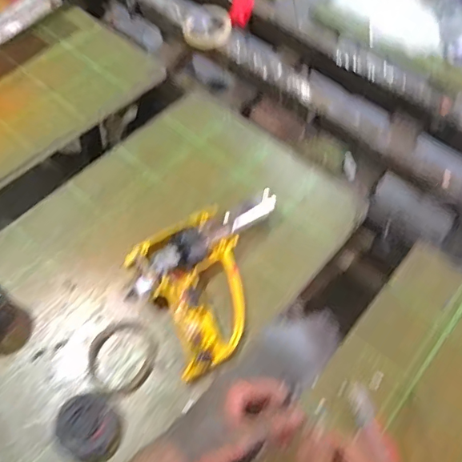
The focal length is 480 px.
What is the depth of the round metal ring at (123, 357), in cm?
62.8
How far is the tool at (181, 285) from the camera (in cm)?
67.6
